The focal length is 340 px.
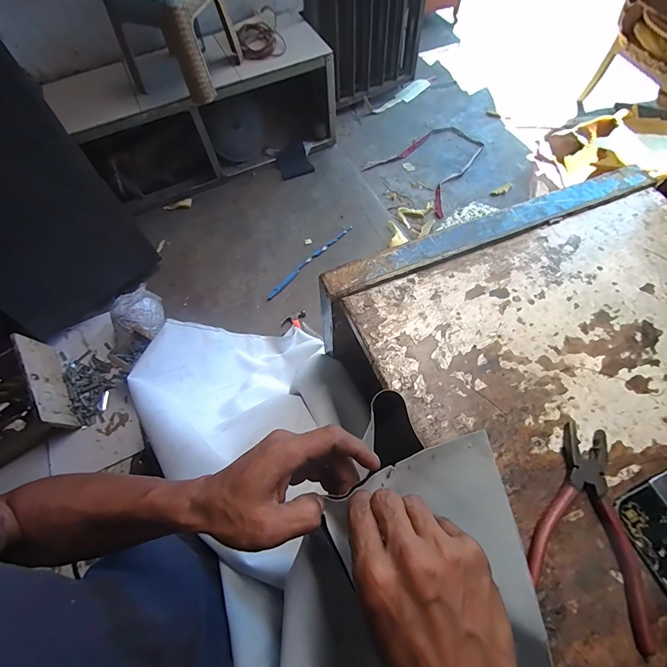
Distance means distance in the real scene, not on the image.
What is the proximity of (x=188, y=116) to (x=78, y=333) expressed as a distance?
3.056 feet

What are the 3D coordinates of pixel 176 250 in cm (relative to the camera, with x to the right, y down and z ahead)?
(-65.5, -34.7, 141.0)

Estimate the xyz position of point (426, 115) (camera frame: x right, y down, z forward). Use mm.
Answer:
(555, -1299, 2013)

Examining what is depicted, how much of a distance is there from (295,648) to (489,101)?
2647mm

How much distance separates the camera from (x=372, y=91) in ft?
6.739

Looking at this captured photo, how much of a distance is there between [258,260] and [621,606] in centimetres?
136.0

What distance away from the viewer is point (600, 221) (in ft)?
1.772

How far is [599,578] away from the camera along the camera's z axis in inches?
12.97

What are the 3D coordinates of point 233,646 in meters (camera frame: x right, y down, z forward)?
(-0.108, 0.336, 0.364)

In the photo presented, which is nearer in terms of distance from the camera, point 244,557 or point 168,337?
point 244,557

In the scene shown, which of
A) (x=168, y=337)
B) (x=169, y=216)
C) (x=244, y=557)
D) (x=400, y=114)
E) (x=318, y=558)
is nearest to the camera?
(x=318, y=558)

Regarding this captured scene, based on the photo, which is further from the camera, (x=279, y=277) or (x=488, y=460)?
(x=279, y=277)

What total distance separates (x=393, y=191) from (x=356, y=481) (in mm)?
1712

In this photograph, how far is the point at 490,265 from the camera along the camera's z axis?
1.661 feet

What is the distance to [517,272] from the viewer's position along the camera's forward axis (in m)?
0.499

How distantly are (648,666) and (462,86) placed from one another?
272.2 cm

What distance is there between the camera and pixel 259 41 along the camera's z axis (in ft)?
4.638

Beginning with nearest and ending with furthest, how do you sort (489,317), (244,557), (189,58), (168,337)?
(244,557), (489,317), (168,337), (189,58)

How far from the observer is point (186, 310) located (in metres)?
1.299

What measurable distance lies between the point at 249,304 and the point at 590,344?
1.099 m

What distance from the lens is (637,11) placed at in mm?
1636

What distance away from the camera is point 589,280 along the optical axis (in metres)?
0.490

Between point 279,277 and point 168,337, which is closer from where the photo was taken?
point 168,337
